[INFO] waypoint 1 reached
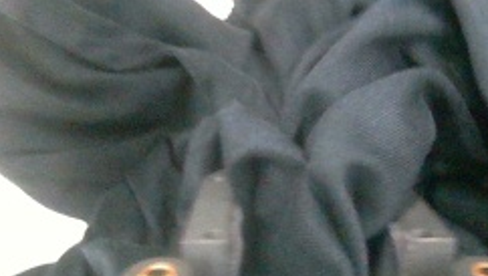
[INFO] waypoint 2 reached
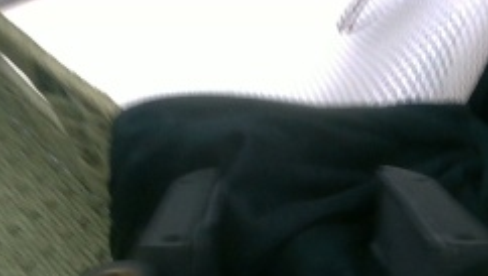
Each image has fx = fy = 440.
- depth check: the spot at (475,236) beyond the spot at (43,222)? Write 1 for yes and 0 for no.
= 0
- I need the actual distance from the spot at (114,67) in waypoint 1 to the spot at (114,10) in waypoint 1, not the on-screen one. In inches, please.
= 0.6
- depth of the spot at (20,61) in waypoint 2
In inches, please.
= 6.6
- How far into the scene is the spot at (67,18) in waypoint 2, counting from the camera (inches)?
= 14.8
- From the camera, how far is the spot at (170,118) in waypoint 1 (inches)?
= 4.9
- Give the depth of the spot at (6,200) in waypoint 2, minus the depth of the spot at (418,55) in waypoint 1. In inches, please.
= 6.4
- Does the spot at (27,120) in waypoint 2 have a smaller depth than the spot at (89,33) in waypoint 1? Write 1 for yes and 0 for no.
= 0
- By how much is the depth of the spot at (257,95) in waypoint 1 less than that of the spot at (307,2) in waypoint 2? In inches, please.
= 11.6
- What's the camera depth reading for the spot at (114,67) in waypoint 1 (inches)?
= 4.5
